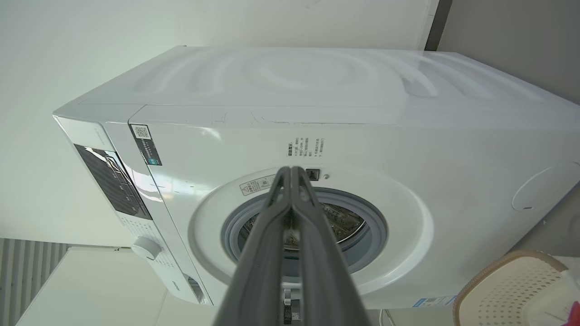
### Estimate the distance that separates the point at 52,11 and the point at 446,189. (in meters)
~1.210 meters

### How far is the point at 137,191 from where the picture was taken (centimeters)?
~36.3 centimeters

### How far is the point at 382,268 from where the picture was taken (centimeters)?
~54.1 centimeters

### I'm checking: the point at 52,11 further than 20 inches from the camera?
yes

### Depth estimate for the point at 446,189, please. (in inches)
~13.8 inches

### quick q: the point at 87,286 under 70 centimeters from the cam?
no

